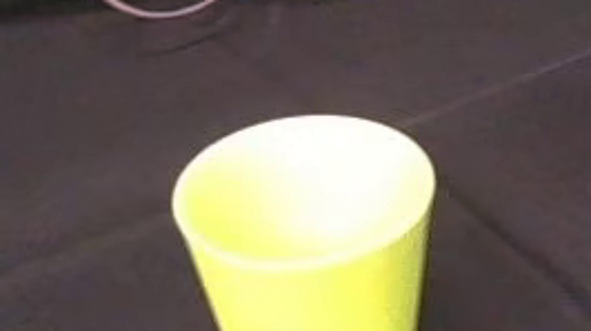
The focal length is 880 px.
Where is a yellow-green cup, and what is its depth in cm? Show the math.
Position in the image: (305, 209)
Edge pixels: (201, 276), (419, 304)
Span in pixels = √((419 - 201)² + (304 - 276)²) = 220 px
Real span ≈ 5.5 cm
Distance from the camera = focal length × real span / span in pixels = 880 × 5.5 / 220 = 22.0 cm
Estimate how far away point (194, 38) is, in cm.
48.2
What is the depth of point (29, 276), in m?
0.318
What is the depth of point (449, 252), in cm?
31.4
